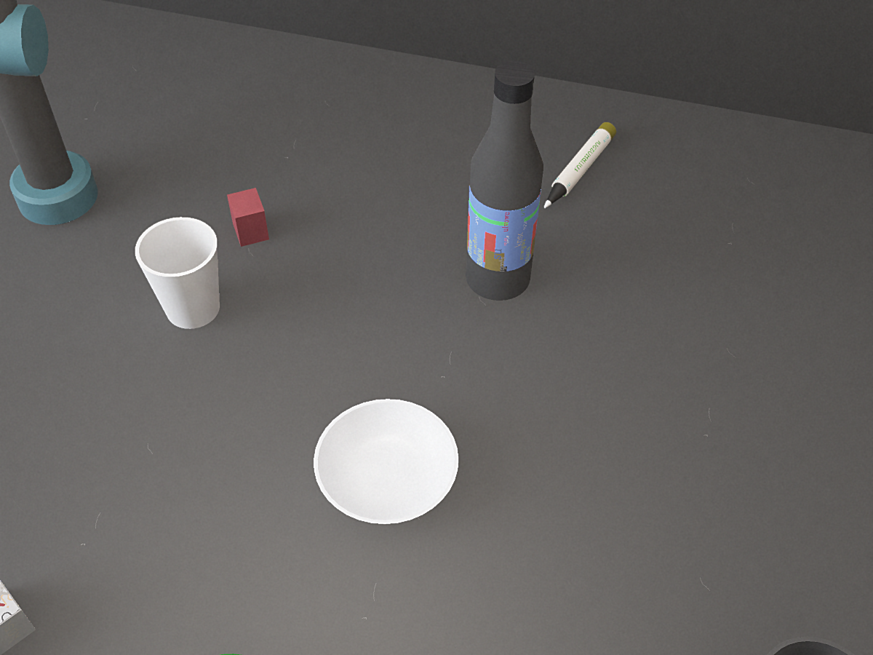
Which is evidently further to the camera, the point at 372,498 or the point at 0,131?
the point at 0,131

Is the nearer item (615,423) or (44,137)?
(615,423)

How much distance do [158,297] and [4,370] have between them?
0.478 feet

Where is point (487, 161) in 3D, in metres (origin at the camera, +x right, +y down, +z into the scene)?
(0.041, -0.133, 0.836)

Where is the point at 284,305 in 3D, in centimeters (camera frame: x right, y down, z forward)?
(-13.8, -2.0, 94.4)

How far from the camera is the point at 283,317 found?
3.067ft

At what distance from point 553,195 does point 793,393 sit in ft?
0.963

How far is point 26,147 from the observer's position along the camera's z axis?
94.2 centimetres

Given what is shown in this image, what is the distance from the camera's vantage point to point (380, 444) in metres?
0.848

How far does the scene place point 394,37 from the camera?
3.812ft

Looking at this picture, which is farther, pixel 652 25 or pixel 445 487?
pixel 652 25

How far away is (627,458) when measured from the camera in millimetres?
847

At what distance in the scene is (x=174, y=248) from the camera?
916mm

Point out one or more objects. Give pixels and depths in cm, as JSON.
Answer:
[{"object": "cup", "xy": [177, 255], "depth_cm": 92.1}, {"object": "bottle", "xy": [505, 191], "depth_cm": 84.2}]

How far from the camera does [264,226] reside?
3.213 feet

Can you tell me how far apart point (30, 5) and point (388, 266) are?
376mm

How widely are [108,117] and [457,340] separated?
47.0 cm

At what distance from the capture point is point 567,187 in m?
1.022
